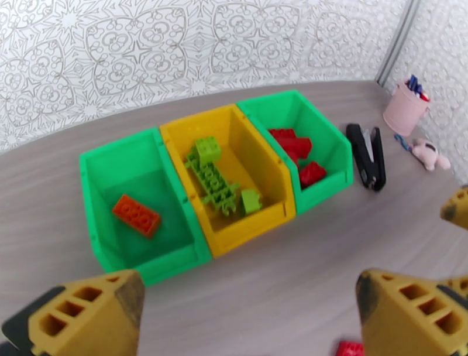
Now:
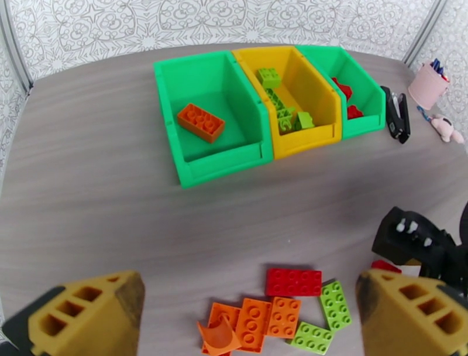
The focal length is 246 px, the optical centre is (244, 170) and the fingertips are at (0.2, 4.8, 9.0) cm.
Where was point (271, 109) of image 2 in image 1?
[199, 207]
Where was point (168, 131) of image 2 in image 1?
[92, 247]
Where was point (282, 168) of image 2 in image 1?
[225, 264]
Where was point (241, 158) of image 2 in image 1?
[175, 263]
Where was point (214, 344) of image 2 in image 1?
out of view
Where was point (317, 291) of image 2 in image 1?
out of view
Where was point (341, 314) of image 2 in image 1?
out of view
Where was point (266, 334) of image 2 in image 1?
out of view
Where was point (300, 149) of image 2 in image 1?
[244, 240]
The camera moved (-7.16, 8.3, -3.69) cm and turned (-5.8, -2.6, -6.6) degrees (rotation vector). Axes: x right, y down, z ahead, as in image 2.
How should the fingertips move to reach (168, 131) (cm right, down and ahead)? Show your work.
Same point in image 1: (92, 247)
Lens distortion: too large to triangulate
Depth ≈ 25.6 cm
Right of the camera ≈ -8.4 cm
Down from the camera ≈ -4.2 cm
From the fingertips = (right, down, depth) − fingertips = (-8.4, -4.2, 25.6) − (0.2, 4.8, 9.0) = (-8.6, -9.0, 16.6) cm
If I closed now, would that point be between the fingertips? no
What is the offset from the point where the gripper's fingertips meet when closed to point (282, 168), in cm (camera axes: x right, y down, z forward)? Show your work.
Same point in image 1: (225, 264)
Lens distortion: small
Corrected for the turn = (225, 264) rotated by (5.8, 2.6, 6.6) degrees = (228, 234)
Disparity in y = 234 − 168 = 66 px
Pixels from centre = 234 − 170 = 64 px
Depth = (focal length × move down − pixels from centre × move ahead) / disparity = (246 × 8.3 − 64 × (-3.69)) / 66 = (2041.8 − (-236.16)) / 66 = 2277.96 / 66 = 34.5 cm
Right of the camera = (x − centre x) × depth / focal length = (282 − 244) × 34.5 / 246 = 5.3 cm
Down from the camera = (y − centre y) × depth / focal length = (168 − 170) × 34.5 / 246 = -0.3 cm
From the fingertips = (right, down, depth) − fingertips = (5.3, -0.3, 34.5) − (0.2, 4.8, 9.0) = (5.1, -5.1, 25.5) cm
If I closed now, would that point be between the fingertips? no
